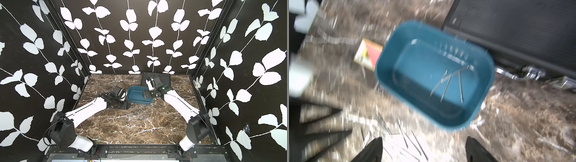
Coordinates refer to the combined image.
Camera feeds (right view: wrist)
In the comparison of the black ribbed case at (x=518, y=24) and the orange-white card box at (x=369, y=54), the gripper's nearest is the black ribbed case.
